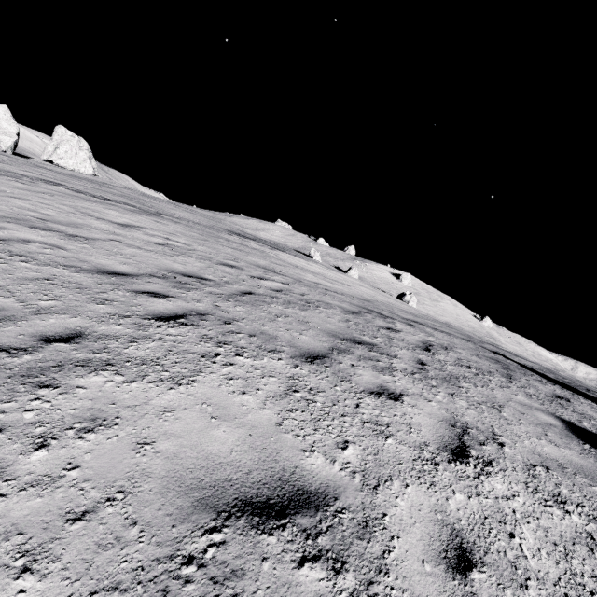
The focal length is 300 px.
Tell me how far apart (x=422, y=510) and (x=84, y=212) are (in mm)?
12300

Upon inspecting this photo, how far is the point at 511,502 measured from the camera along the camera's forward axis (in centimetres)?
286

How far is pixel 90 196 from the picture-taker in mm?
14289

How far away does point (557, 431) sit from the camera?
4887mm

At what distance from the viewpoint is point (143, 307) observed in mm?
4512

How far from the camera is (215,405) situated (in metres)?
2.90

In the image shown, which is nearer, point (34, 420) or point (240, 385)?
point (34, 420)

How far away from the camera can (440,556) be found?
7.02 ft

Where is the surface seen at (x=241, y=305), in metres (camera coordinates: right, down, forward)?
(-1.15, 0.14, 6.01)

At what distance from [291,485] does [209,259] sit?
26.1 feet

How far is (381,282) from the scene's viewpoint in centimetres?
6531

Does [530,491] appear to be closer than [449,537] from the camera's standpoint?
No

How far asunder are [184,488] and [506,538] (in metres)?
2.61

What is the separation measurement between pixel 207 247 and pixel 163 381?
877 centimetres

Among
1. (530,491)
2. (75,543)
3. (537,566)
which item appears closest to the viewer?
(75,543)

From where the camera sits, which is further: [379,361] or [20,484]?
[379,361]

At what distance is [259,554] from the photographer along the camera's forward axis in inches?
71.3

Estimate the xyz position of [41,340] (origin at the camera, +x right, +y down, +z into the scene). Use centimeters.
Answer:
(-265, 44, 308)

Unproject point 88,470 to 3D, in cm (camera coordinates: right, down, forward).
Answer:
(-139, 114, 198)

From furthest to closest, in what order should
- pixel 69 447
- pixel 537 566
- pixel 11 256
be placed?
pixel 11 256, pixel 537 566, pixel 69 447

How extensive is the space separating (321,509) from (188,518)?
0.93m

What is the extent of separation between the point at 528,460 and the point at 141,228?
11825mm

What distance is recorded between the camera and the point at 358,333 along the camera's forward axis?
6648 mm
